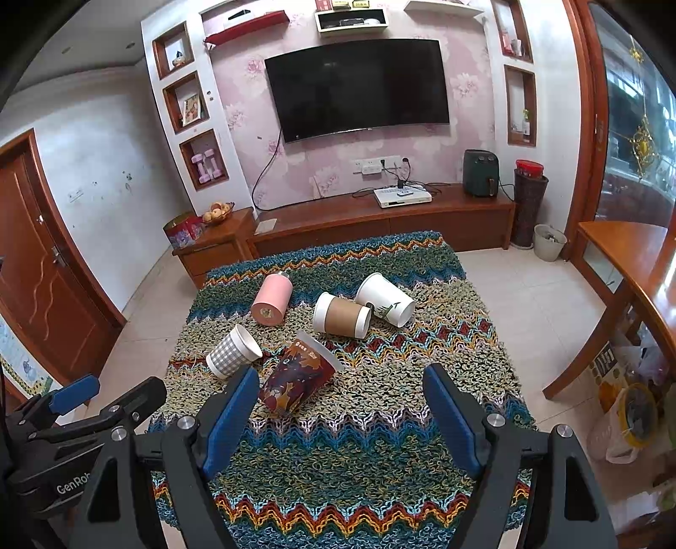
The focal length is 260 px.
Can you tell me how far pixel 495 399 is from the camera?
0.310 metres

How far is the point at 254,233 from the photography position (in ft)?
5.013

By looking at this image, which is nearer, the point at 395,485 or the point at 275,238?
the point at 395,485

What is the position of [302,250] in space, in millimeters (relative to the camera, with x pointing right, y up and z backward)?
(-106, 128, -684)

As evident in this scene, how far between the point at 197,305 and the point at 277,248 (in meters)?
0.988

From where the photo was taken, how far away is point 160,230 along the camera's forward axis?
2.333 meters

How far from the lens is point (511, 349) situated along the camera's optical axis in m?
1.043

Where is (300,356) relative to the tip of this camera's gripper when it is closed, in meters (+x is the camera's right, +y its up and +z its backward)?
(-0.058, -0.041, -0.215)

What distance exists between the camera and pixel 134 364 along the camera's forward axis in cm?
135.7

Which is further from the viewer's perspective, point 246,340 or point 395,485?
point 246,340

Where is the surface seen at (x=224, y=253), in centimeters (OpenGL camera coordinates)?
(-68.8, 26.6, -140.9)

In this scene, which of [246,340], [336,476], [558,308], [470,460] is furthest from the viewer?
[558,308]

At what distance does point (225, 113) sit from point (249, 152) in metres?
0.346

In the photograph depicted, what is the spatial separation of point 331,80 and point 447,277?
1429 millimetres

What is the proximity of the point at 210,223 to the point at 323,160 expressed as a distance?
0.845 metres

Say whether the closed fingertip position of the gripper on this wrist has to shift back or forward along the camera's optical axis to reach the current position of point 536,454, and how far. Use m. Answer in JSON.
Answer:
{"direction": "back", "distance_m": 0.075}

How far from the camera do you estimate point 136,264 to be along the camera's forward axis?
6.467ft

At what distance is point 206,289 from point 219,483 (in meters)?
0.501

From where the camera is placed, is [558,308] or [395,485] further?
[558,308]

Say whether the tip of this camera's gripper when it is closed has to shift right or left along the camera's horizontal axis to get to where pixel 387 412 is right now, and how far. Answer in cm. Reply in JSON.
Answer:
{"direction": "right", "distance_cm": 6.2}

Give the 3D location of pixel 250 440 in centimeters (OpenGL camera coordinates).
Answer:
(-13.8, -21.3, -33.3)

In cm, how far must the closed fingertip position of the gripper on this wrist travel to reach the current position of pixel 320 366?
22.4

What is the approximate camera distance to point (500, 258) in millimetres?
1505

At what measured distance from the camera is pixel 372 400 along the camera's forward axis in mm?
354

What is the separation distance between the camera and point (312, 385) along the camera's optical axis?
342 millimetres

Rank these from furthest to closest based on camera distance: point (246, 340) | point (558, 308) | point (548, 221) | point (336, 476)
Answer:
1. point (548, 221)
2. point (558, 308)
3. point (246, 340)
4. point (336, 476)

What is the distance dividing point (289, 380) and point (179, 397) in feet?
0.866
